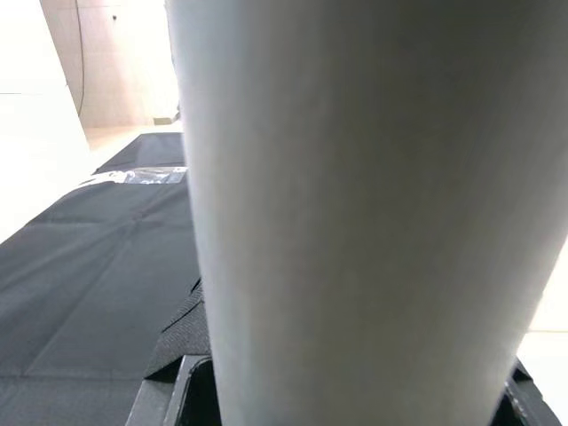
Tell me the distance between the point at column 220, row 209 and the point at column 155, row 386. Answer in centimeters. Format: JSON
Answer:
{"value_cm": 3.6}
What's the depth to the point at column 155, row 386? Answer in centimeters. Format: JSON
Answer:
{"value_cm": 6.3}
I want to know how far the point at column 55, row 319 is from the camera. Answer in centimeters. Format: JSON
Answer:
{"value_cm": 28.1}
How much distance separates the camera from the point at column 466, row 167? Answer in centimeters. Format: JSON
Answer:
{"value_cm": 4.2}
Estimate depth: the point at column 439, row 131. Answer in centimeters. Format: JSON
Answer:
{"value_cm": 4.0}
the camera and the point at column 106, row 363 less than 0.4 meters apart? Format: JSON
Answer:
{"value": true}
